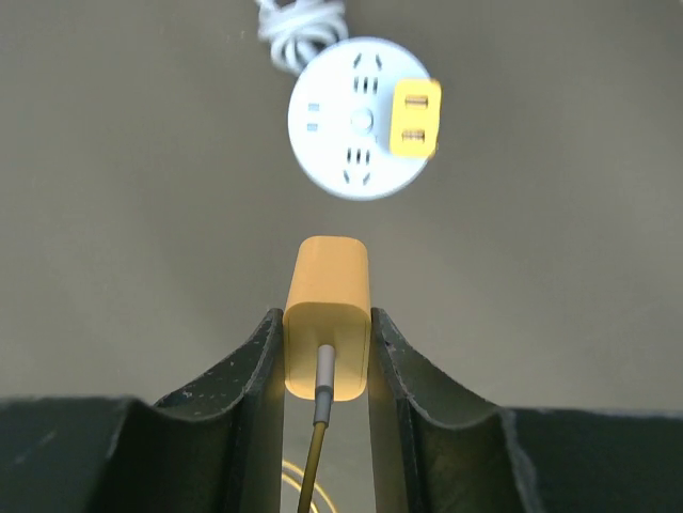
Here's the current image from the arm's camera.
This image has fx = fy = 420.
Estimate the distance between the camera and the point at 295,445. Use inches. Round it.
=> around 14 inches
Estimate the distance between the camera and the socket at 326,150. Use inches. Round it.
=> around 11 inches
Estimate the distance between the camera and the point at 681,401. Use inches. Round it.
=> around 12 inches
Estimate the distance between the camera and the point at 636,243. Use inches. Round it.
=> around 11 inches
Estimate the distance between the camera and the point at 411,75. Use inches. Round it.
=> around 10 inches
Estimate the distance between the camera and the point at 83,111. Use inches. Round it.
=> around 13 inches
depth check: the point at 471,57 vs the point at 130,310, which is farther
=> the point at 130,310
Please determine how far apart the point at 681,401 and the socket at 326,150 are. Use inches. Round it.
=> around 12 inches
